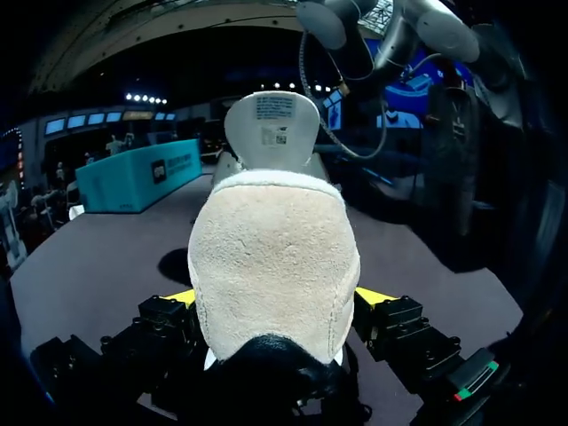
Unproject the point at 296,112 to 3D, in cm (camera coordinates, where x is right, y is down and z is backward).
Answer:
(1.2, -8.4, -13.4)

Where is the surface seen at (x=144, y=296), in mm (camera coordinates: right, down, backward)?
(-140, 81, -139)

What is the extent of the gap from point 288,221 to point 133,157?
1.353 ft

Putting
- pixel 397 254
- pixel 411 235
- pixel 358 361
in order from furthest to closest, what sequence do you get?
pixel 411 235, pixel 397 254, pixel 358 361

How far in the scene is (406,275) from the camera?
172 millimetres

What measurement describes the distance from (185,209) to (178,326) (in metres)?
0.327

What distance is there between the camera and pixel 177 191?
46.9 cm

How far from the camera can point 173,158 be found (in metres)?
0.448

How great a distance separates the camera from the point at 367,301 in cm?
7.7

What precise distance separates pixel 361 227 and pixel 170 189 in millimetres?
474

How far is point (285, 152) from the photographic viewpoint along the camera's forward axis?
0.503 ft

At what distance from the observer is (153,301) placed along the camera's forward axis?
0.064m

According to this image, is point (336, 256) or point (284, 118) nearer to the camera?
point (336, 256)

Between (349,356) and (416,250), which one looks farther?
(416,250)

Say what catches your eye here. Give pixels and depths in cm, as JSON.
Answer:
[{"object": "white tongue", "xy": [272, 130], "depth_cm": 14.1}]

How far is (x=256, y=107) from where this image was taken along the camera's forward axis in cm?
12.7

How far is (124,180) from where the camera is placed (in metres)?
0.291

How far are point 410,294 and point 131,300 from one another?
283 millimetres
